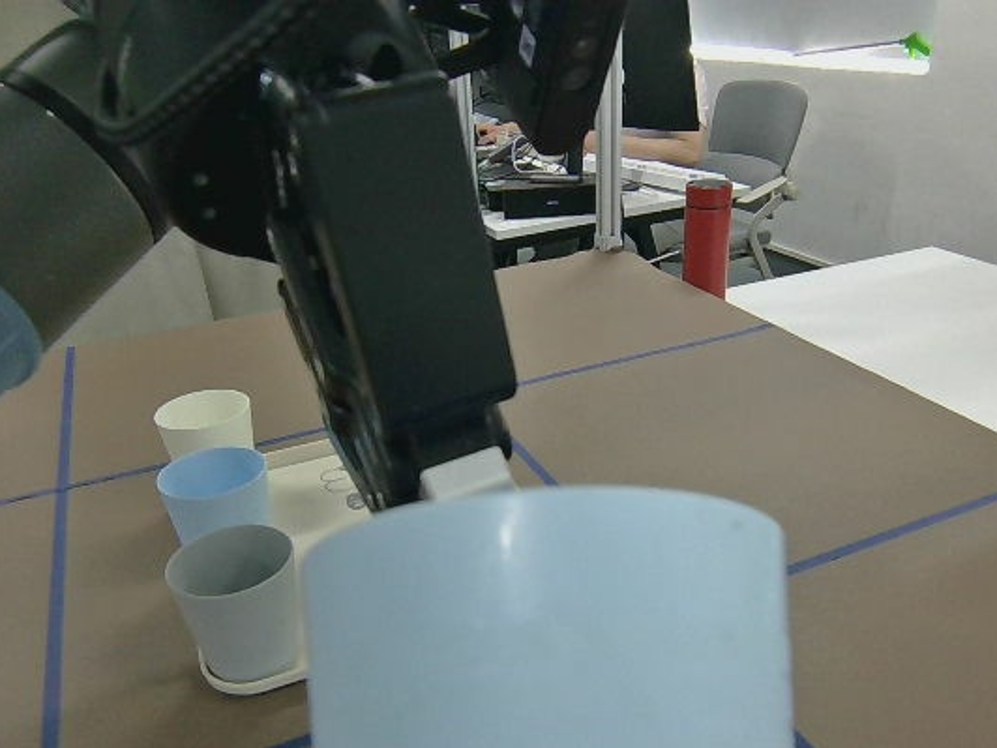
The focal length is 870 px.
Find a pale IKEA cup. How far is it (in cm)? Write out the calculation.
Pixel: (242, 595)
Endpoints: (221, 532), (258, 679)
Size in pixels = √((258 − 221)² + (679 − 532)²) = 152 px
Actual size ≈ 9.7 cm
Distance from the camera = focal length × actual size ÷ size in pixels = 870 × 9.7 ÷ 152 = 55.5 cm
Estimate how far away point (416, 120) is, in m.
0.165
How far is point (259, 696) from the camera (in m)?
0.549
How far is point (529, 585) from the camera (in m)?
0.142
